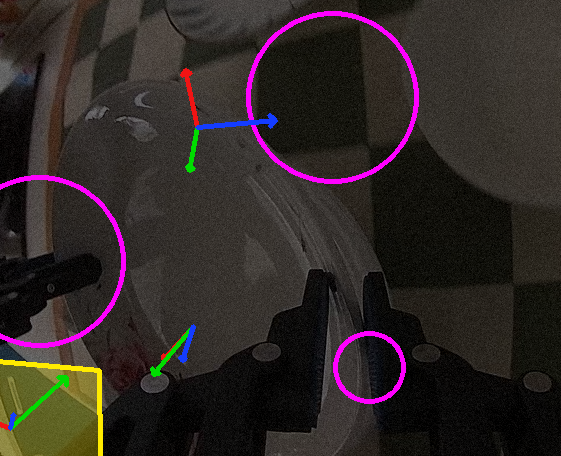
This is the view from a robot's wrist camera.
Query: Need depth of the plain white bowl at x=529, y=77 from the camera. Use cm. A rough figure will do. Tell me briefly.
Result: It's 13 cm away.
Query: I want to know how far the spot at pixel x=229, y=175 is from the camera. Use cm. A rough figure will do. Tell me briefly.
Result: Roughly 15 cm from the viewpoint.
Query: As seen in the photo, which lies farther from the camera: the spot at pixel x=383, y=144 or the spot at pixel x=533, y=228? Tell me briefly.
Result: The spot at pixel x=383, y=144, it's more distant.
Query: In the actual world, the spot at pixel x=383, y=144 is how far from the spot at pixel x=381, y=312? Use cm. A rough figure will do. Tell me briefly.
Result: It comes to 12 cm.
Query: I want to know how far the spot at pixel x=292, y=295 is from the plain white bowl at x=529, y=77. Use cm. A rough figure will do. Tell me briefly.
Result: Somewhere around 15 cm.
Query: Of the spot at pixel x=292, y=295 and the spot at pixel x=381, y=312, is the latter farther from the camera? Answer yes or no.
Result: no
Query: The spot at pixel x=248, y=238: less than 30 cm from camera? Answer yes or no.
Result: yes
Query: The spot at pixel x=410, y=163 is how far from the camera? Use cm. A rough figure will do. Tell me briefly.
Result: The camera is 18 cm from the spot at pixel x=410, y=163.
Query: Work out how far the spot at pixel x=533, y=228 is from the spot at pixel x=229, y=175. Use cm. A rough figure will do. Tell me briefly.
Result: About 15 cm, straight-line.
